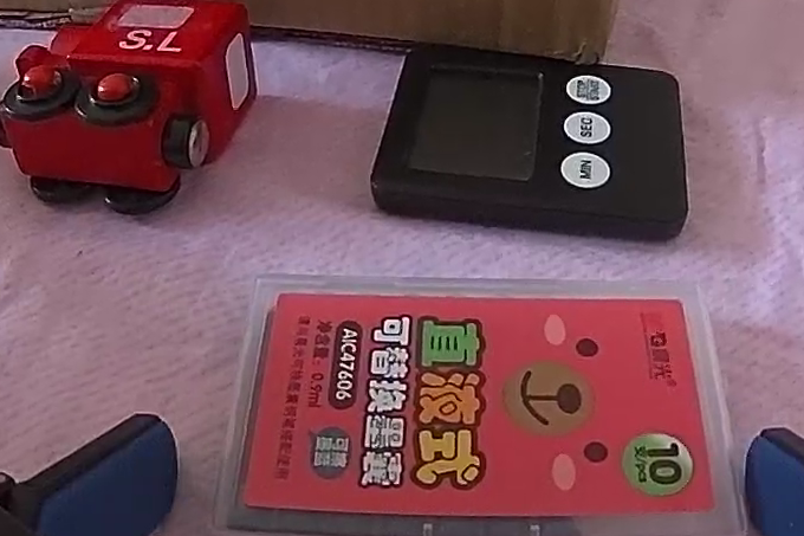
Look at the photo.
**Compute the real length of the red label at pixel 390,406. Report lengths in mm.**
79 millimeters.

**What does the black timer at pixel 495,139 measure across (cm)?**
7 centimeters.

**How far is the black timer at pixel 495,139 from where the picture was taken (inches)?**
8 inches.

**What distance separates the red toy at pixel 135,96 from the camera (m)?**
0.18 meters.

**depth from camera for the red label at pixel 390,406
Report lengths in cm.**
15 centimeters.

